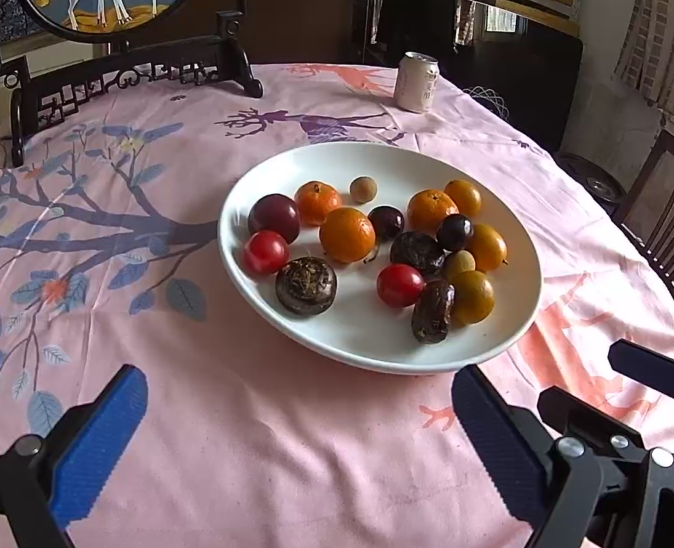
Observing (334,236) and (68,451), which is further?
(334,236)

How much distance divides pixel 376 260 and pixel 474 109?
463 millimetres

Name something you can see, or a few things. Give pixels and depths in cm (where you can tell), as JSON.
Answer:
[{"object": "drink can", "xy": [417, 82], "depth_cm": 52.3}, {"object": "white plate", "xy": [360, 349]}]

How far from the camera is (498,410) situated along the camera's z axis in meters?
0.088

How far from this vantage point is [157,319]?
23.1 cm

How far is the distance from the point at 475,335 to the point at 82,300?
282mm

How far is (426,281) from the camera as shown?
10.99 inches

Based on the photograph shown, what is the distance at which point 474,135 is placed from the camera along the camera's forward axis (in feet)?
1.634

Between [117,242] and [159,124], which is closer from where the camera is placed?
[117,242]

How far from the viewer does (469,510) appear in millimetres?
173

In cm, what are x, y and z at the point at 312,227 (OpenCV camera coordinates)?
(-1.9, -3.8, 30.8)

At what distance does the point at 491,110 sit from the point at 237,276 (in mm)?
1404

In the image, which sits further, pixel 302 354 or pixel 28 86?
pixel 28 86

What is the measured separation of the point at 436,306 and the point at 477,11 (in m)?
1.324

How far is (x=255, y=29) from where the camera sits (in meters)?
1.015

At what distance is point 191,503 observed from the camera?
6.18 inches

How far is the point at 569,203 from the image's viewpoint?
0.408 meters

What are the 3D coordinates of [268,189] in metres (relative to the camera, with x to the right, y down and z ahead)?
(-0.059, -0.072, 0.316)
